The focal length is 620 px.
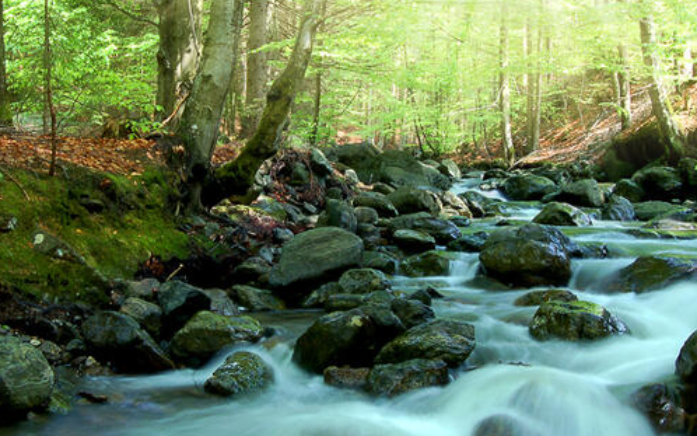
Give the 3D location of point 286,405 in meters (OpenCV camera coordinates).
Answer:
(-0.52, 1.55, 5.12)

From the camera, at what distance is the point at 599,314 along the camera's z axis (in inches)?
242

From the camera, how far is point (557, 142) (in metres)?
28.8

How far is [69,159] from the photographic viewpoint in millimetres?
7586

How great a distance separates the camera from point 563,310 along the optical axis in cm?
621

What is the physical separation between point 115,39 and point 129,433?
44.5ft

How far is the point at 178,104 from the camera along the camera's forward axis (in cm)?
997

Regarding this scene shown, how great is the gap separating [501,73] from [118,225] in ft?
60.0

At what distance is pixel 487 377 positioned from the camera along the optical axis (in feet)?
17.2

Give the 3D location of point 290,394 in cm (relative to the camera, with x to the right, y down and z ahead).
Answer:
(-51, 152, 534)

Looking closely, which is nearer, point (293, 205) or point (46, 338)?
point (46, 338)

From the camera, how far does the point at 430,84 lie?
19.6m

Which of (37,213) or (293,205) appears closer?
(37,213)

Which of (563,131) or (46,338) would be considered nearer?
(46,338)

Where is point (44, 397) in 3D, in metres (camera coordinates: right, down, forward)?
(-2.17, 1.27, 4.31)

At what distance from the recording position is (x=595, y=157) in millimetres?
21893

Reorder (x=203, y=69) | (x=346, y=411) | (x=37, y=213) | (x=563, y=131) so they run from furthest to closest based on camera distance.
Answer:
(x=563, y=131)
(x=203, y=69)
(x=37, y=213)
(x=346, y=411)

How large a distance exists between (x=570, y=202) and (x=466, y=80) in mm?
11264

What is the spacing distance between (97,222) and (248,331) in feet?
7.57

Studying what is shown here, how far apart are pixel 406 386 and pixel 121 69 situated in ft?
51.3

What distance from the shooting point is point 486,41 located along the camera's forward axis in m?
21.5

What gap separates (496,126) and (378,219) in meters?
25.2

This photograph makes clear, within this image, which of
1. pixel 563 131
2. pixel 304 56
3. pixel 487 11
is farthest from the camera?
pixel 563 131
